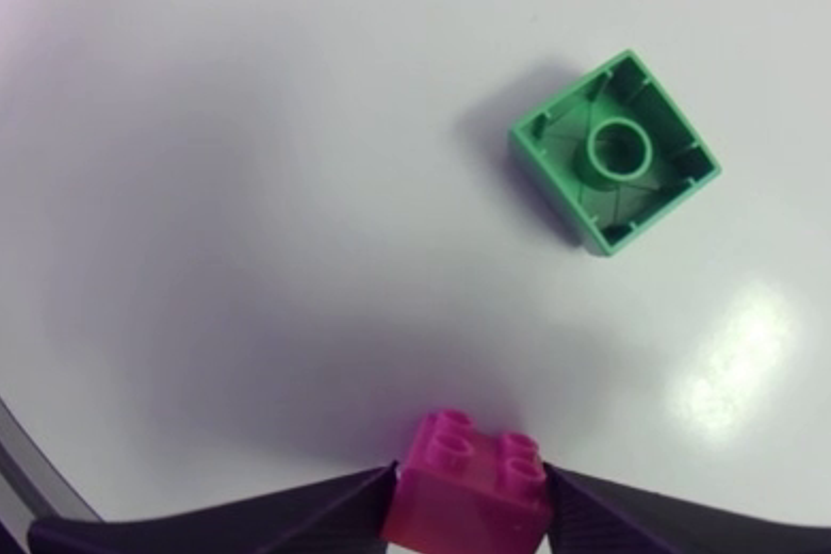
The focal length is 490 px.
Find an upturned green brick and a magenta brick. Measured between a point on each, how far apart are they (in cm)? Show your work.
Upturned green brick: at (616, 150), depth ≈ 9.4 cm
Magenta brick: at (476, 489), depth ≈ 11.3 cm
Difference across the image ≈ 8.1 cm
Depth difference = 11.3 - 9.4 = 1.9 cm
Distance = sqrt(difference across the image^2 + depth difference^2) = sqrt(8.1^2 + 1.9^2) = 8.3 cm
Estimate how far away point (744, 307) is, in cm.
11.2
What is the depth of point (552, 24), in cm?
10.0
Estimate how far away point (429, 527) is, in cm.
11.6
